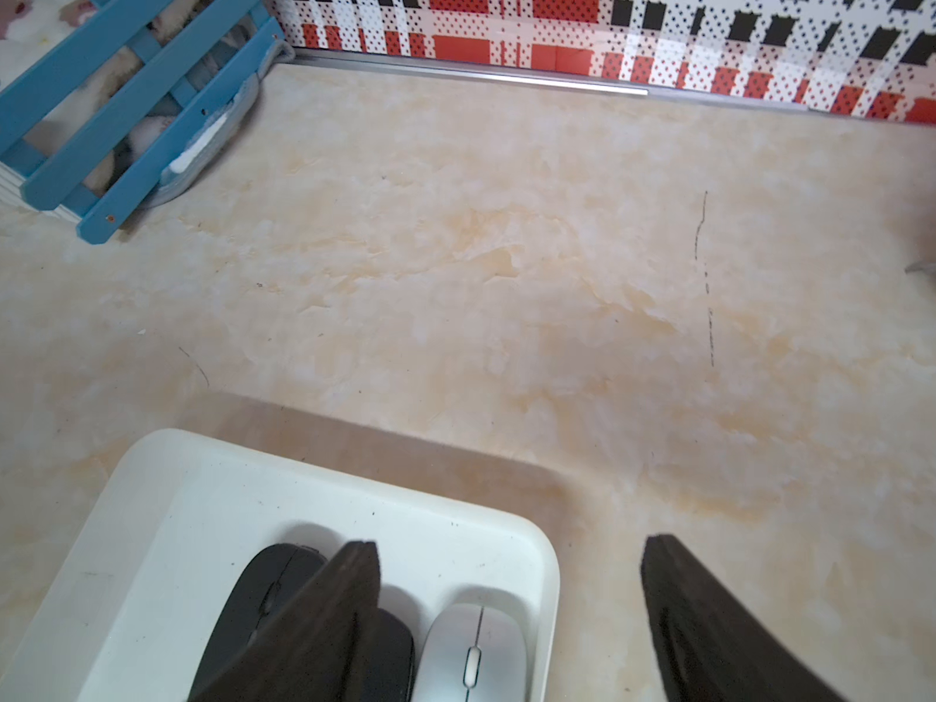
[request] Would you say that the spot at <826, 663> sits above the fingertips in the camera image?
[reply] no
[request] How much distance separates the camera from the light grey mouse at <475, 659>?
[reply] 199 millimetres
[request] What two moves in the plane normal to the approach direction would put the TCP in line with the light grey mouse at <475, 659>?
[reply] 14 millimetres left, then 133 millimetres down
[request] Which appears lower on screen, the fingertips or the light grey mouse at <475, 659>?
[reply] the light grey mouse at <475, 659>
